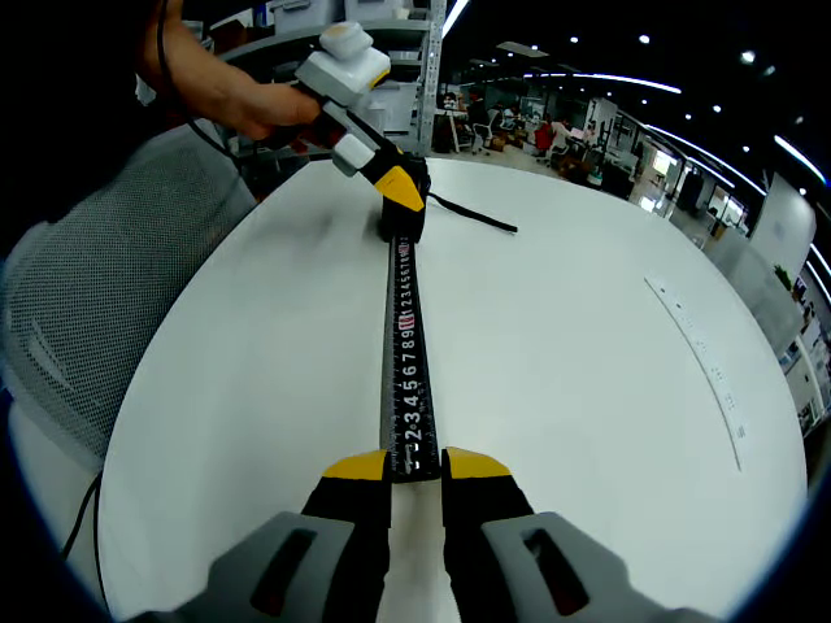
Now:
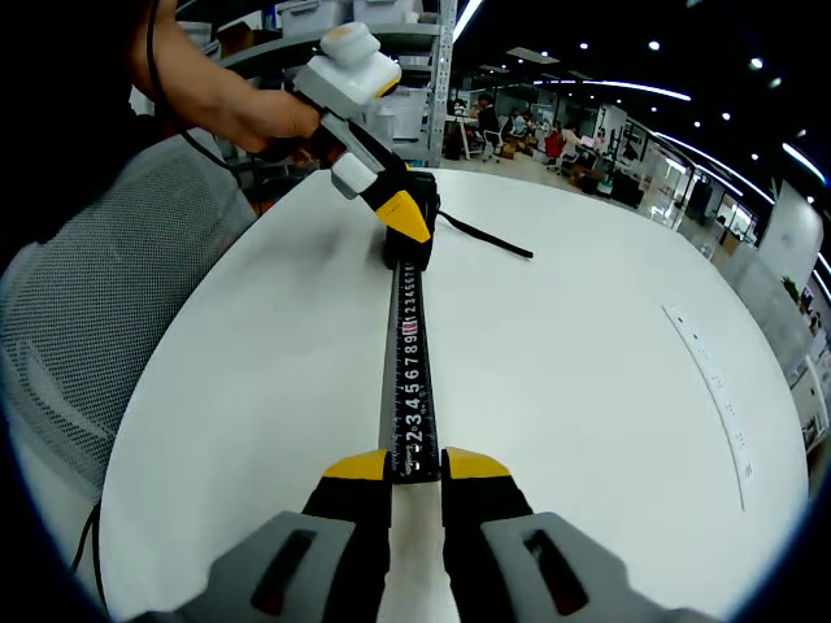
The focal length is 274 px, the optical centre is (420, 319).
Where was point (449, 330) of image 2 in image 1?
[444, 294]
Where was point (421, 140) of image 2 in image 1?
[411, 133]
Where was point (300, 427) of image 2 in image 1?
[305, 382]
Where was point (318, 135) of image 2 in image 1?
[320, 121]
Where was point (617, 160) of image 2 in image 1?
[607, 152]
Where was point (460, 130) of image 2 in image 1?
[449, 123]
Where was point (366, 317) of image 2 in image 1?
[366, 284]
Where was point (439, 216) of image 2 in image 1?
[430, 197]
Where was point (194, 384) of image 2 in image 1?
[199, 352]
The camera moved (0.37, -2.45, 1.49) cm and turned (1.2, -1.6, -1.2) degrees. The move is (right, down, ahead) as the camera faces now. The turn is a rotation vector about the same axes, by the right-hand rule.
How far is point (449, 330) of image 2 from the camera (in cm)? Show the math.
Same point in image 1: (444, 294)
Lens distortion: small
With the camera's turn undone = (444, 294) rotated by (-1.2, 1.6, 1.2) degrees = (452, 300)
Parallax in y = 300 - 330 = -30 px
Pixels from centre = 300 - 319 = -19 px
Depth = (focal length * move down - pixels from centre * move ahead) / parallax = (274 * (-2.45) - (-19) * 1.49) / (-30) = (-671.3 - (-28.31)) / (-30) = -642.99 / (-30) = 21.4 cm
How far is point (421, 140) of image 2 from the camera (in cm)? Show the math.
Same point in image 1: (411, 133)
Lens distortion: too large to triangulate
Depth ≈ 104.6 cm
